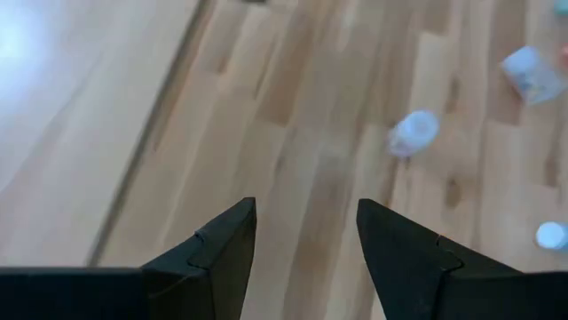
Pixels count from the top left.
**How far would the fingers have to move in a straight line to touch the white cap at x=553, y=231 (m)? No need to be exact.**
0.32

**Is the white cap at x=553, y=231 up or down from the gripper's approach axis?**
down

